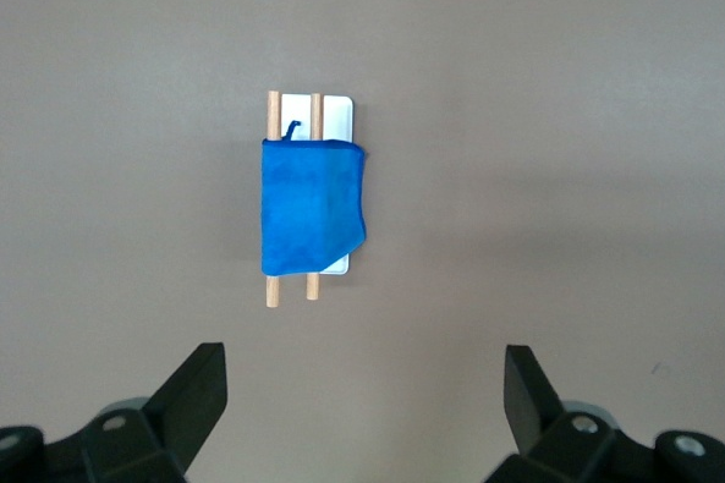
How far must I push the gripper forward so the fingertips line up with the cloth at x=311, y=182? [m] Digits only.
0.370
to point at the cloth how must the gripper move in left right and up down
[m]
left 0.084, up 0.043
